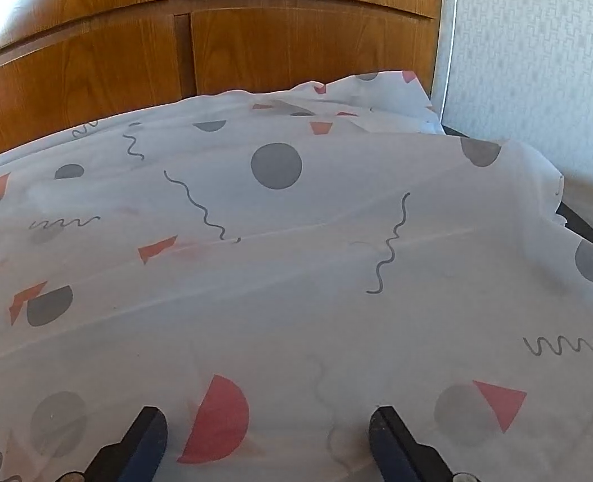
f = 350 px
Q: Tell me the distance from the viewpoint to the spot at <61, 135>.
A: Roughly 338 millimetres.
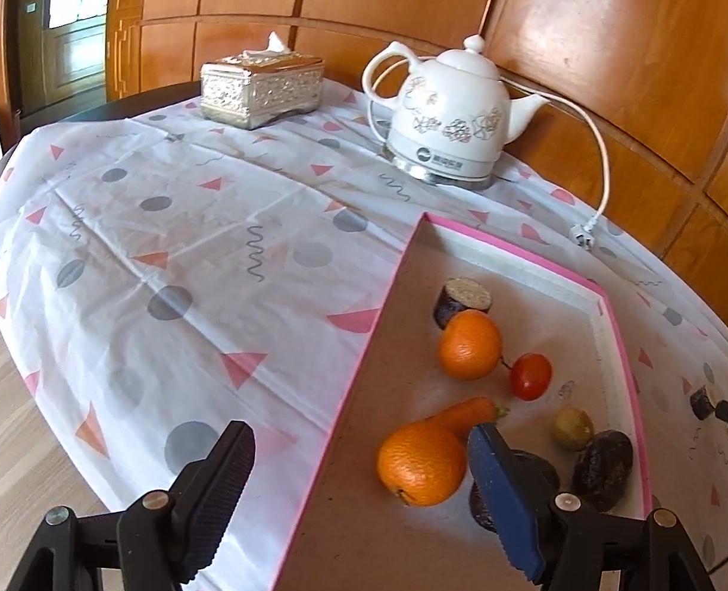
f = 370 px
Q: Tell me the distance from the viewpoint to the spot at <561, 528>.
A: Roughly 59 millimetres.
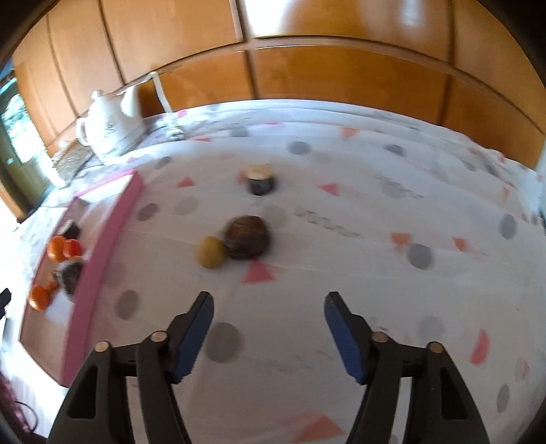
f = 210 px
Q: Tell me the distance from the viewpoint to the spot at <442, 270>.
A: Roughly 146 millimetres.
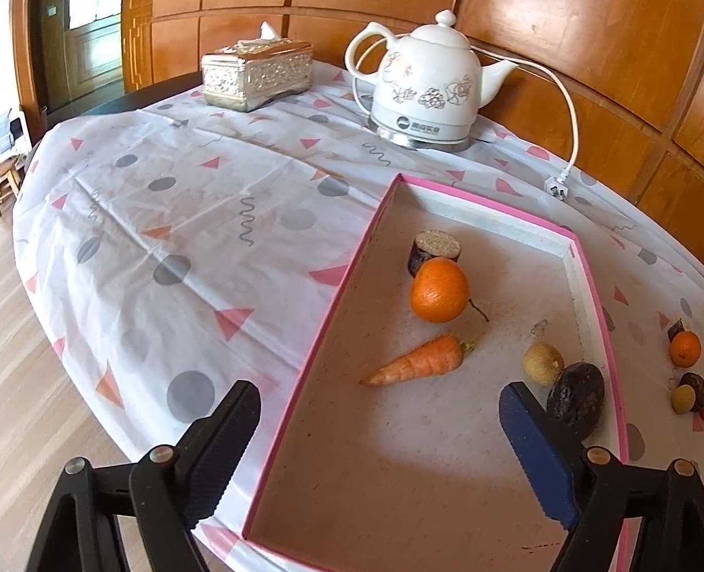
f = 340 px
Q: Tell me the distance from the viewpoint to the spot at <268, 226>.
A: Roughly 273 millimetres.
